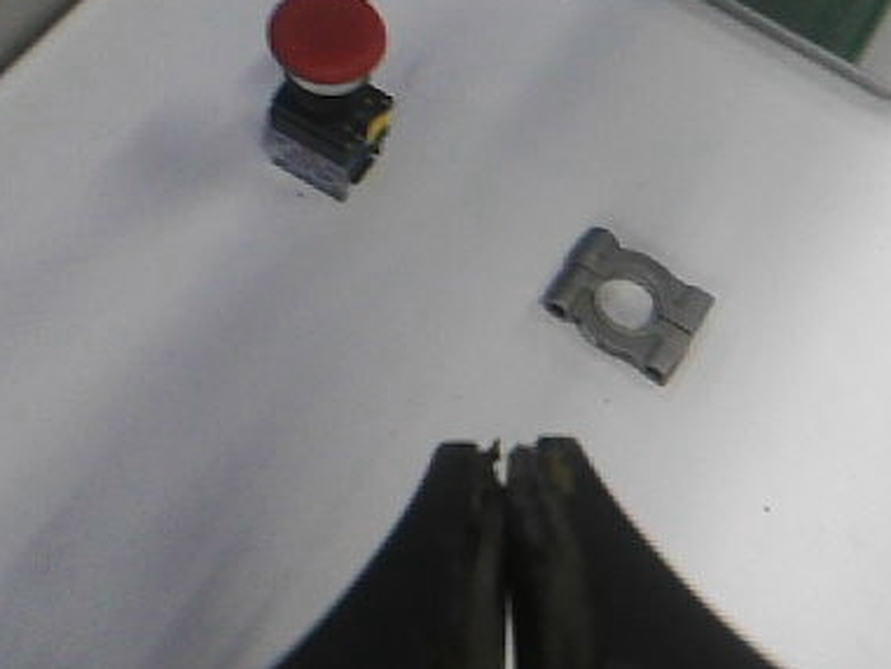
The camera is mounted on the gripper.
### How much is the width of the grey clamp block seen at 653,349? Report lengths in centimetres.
5.1 cm

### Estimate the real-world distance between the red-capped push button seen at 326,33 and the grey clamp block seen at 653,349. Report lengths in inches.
They're about 6.0 in apart.

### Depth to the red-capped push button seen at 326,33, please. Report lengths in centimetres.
I'd say 35.2 cm.

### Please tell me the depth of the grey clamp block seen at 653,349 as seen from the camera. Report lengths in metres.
The depth is 0.398 m.

